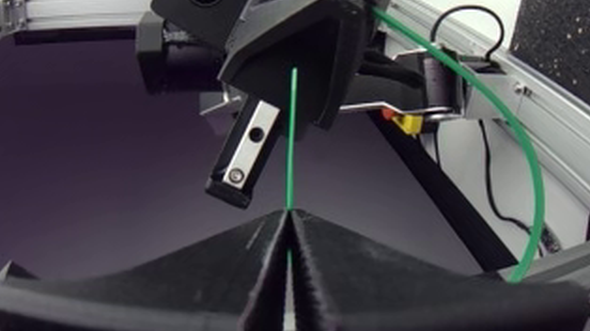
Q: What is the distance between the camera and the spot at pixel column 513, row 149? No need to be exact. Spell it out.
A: five hundred two millimetres
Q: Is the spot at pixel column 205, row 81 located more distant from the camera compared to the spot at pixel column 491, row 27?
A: no
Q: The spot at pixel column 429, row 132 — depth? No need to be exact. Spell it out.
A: seven hundred two millimetres
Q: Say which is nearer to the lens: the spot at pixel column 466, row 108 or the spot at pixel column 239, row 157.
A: the spot at pixel column 239, row 157
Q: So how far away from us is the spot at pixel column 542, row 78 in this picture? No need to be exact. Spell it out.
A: four hundred twenty millimetres
